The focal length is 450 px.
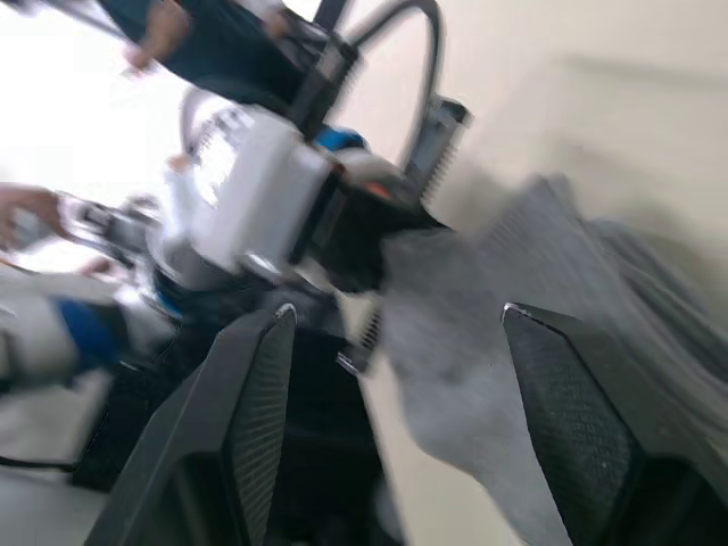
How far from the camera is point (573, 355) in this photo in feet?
0.23

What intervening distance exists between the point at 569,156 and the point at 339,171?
9.9 centimetres

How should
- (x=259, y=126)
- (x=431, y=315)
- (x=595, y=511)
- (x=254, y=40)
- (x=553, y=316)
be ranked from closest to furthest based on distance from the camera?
(x=595, y=511)
(x=553, y=316)
(x=259, y=126)
(x=431, y=315)
(x=254, y=40)

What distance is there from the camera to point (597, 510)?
6.4 centimetres

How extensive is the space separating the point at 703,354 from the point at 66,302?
0.34 metres

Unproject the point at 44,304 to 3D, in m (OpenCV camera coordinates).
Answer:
(-0.210, 0.022, 0.286)

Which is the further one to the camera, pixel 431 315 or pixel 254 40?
pixel 254 40

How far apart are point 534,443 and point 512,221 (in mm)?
100

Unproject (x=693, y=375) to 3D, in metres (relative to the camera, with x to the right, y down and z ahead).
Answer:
(0.081, 0.026, 0.109)

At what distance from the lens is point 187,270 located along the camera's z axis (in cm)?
26.1

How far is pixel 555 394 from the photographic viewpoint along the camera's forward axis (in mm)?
77

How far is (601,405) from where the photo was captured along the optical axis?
0.208ft

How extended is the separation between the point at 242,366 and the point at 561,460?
0.181 ft

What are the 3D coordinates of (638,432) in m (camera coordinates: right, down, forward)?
(0.036, 0.021, 0.057)

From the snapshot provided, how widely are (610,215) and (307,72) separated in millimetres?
160

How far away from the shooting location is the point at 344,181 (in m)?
0.16

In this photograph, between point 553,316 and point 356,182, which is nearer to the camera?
point 553,316

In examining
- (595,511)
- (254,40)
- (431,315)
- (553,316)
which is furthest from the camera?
(254,40)

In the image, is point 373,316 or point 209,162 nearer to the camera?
point 209,162

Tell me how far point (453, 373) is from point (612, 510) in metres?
0.11

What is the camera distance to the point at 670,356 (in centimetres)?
11.2

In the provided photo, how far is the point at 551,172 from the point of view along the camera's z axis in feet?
0.60

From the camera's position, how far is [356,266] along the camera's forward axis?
16.5cm
